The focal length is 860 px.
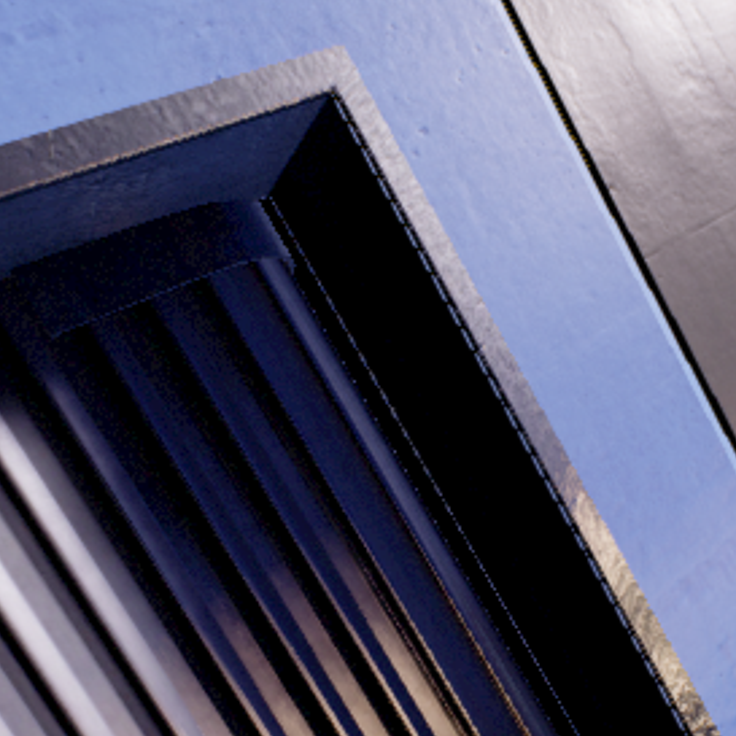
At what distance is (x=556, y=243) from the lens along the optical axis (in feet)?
6.28

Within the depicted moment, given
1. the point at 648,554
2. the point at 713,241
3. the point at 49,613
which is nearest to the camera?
the point at 49,613

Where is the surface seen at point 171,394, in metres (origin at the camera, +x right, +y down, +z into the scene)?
(-0.39, 0.07, 1.84)

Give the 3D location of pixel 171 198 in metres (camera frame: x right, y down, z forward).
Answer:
(-0.38, -0.32, 1.86)

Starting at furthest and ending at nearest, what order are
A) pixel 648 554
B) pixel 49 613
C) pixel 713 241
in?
pixel 713 241 → pixel 648 554 → pixel 49 613

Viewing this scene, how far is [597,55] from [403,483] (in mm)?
1103

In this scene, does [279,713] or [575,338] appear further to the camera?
[575,338]

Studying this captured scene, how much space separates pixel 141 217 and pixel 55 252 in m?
0.18

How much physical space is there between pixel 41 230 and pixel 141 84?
1.02ft

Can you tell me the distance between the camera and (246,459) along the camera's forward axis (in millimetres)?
1859

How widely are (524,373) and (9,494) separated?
3.35 ft

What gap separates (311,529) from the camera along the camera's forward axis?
1.87m

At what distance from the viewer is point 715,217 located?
214 cm

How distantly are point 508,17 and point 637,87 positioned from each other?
1.17 feet

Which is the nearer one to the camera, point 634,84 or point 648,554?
point 648,554

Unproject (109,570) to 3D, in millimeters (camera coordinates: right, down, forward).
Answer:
(-493, 403, 1692)

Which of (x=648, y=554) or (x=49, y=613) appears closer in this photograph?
(x=49, y=613)

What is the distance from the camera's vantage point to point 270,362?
6.41ft

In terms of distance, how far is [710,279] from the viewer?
6.80 feet

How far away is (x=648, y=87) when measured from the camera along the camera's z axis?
7.07 feet

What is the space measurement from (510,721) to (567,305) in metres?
0.98

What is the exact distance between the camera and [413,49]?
74.9 inches

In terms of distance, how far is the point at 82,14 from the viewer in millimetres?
1640
